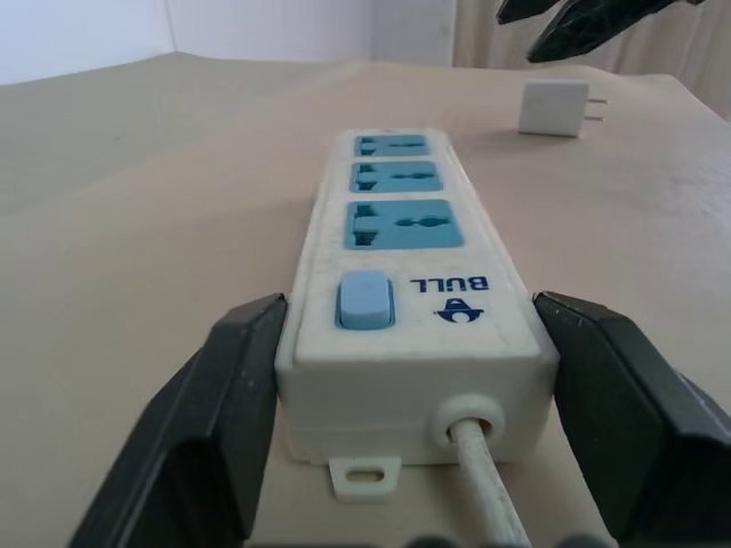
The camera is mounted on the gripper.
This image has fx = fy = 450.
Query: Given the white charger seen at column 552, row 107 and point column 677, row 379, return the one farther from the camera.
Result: The more distant is the white charger seen at column 552, row 107.
